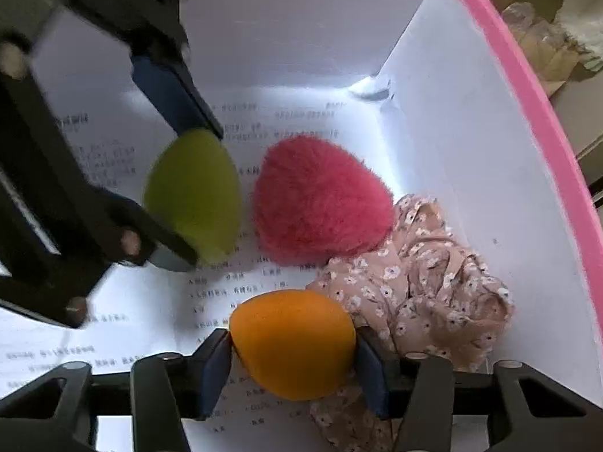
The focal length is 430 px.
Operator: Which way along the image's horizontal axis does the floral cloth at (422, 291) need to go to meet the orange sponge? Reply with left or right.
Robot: left
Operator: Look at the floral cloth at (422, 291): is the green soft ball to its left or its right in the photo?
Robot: left
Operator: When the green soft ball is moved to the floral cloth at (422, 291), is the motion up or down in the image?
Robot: down
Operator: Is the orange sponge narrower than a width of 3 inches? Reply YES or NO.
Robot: YES
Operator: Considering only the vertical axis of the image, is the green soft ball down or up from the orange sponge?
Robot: up
